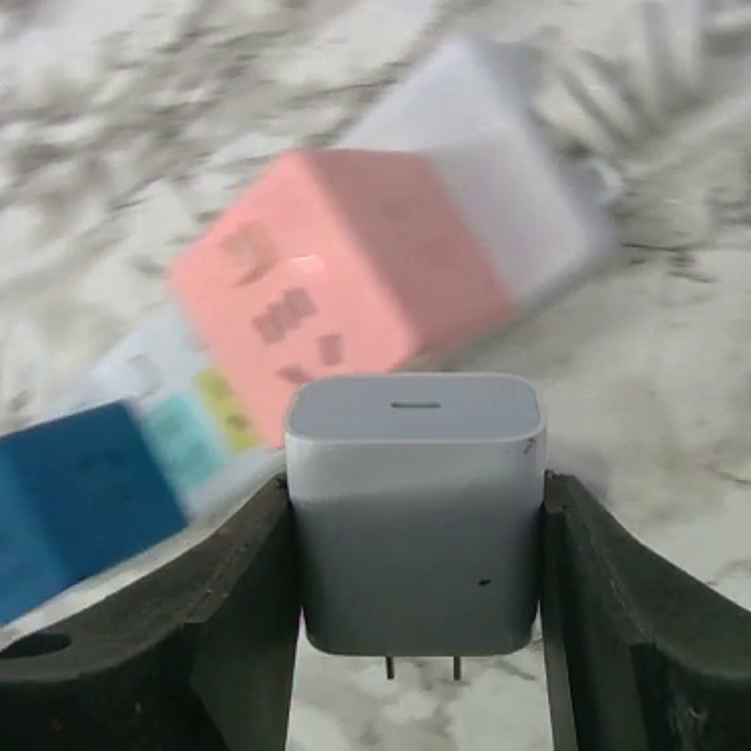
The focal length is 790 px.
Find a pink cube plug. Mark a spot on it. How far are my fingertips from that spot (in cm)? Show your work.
Where the fingertips would meet: at (437, 492), depth ≈ 14.9 cm
Pink cube plug: at (344, 268), depth ≈ 18.8 cm
Forward = object depth − fingertip depth = 18.8 − 14.9 = 3.9 cm
Right of the fingertips ≈ -2.4 cm
Down from the fingertips ≈ -4.8 cm
Total distance = √(forward² + right² + down²) = √(3.9² + (-2.4)² + (-4.8)²) = 6.6 cm
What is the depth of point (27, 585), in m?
0.277
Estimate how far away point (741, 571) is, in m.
0.255
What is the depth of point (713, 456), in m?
0.251
